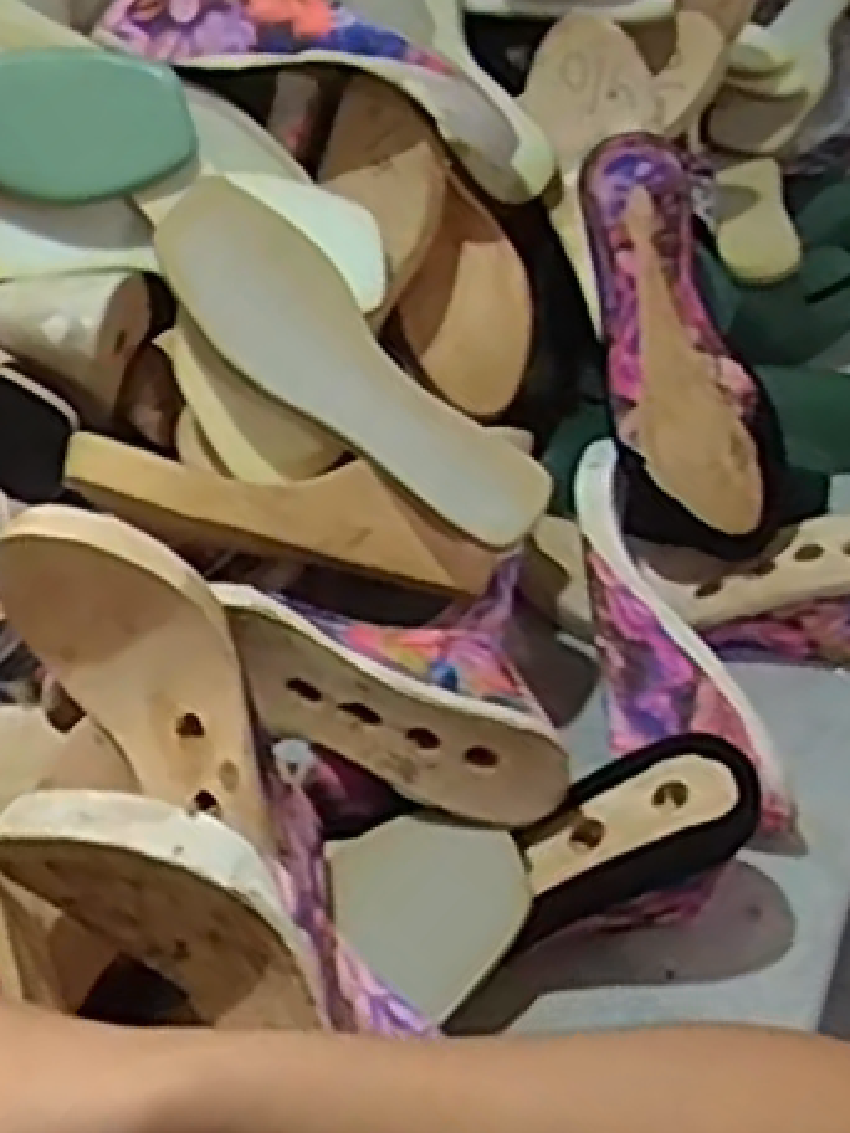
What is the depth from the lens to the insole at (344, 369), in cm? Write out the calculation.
Opposite edges: (173, 206), (518, 545)
Actual size across the line of sight: about 24.6 cm
Apparent size = sqrt((518 - 173)^2 + (545 - 206)^2) = 484 px
Focal length: about 1390 px
Distance = focal length * actual size / apparent size = 1390 * 24.6 / 484 = 70.6 cm
